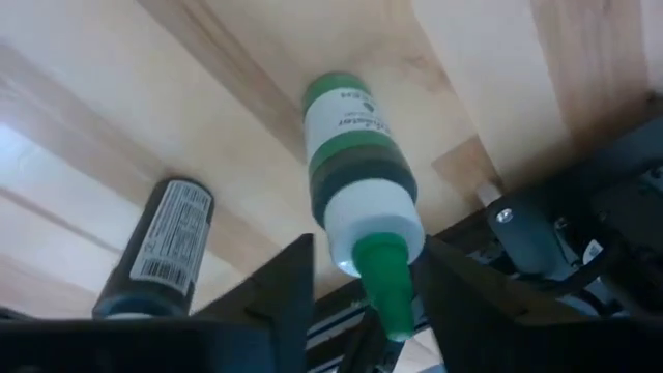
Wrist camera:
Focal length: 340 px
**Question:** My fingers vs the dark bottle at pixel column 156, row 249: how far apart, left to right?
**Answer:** 0.085 m left

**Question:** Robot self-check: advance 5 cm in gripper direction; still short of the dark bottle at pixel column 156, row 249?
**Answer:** No

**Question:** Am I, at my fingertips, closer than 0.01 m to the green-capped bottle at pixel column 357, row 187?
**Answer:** No

